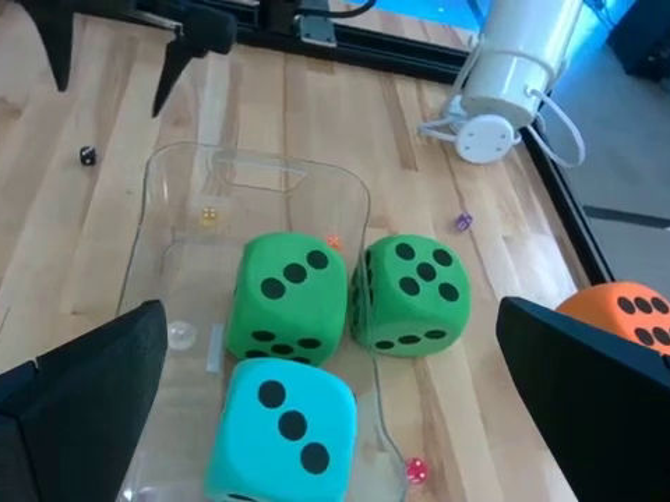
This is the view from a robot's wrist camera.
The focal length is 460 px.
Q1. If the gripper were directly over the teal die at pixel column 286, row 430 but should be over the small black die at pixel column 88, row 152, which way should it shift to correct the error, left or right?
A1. Left.

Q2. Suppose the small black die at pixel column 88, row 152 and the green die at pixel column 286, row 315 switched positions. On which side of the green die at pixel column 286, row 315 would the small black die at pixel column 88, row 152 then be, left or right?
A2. Right.

